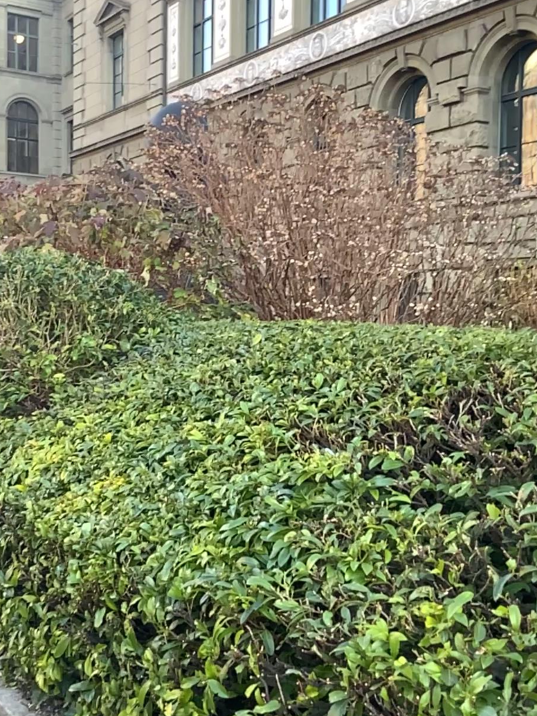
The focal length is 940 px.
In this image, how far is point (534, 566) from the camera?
7.76 feet

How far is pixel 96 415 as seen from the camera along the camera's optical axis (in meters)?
4.62

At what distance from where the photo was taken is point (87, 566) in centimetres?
344

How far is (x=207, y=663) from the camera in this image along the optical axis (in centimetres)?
275

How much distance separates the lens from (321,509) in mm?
2994

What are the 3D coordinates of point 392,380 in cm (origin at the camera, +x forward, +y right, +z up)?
(378, 50, -9)

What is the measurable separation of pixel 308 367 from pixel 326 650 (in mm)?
1895

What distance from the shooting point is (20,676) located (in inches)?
155

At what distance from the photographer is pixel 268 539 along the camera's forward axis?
9.61ft

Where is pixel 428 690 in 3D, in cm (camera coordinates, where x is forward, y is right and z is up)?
(212, 35, -74)

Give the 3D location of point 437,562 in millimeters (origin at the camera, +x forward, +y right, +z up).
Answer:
(2576, 456, -552)

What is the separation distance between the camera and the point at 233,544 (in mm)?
3027

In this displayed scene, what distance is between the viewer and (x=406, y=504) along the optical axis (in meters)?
2.89

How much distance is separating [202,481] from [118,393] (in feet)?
4.88
